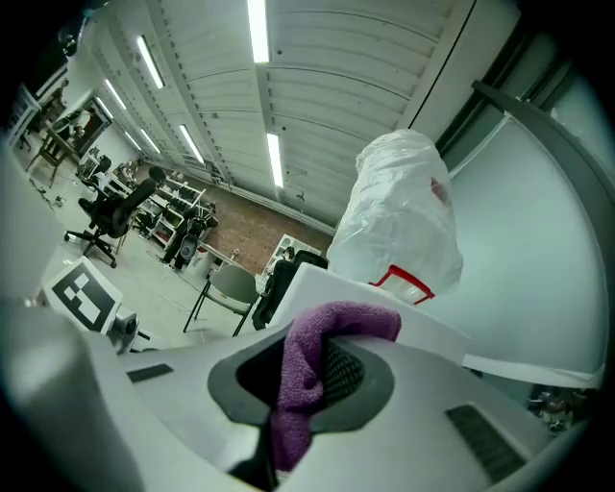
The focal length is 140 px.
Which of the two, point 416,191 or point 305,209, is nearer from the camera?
point 416,191

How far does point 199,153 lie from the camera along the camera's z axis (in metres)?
2.672

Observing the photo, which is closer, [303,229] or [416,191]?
[416,191]

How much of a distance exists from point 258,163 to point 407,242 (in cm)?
346.9

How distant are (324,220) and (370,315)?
3779 millimetres

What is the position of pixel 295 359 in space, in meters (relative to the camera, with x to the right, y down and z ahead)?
(-0.007, 0.060, 0.069)

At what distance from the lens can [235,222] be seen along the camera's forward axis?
11.886ft

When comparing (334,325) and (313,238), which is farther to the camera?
(313,238)

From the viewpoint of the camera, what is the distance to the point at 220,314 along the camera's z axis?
5.693 ft

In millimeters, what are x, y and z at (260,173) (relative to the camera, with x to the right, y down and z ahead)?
(-1104, -1821, 3078)

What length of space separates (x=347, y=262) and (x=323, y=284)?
140mm

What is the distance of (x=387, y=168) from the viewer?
10.01 inches

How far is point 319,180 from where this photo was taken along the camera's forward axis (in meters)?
2.648

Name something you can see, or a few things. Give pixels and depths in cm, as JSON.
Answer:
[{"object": "bagged bottle", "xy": [404, 221], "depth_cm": 20.3}, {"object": "cloth", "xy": [301, 379], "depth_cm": 6.7}]

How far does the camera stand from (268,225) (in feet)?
11.977

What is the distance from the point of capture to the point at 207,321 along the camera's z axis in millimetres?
1347

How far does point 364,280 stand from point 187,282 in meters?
2.823

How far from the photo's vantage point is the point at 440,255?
186 millimetres
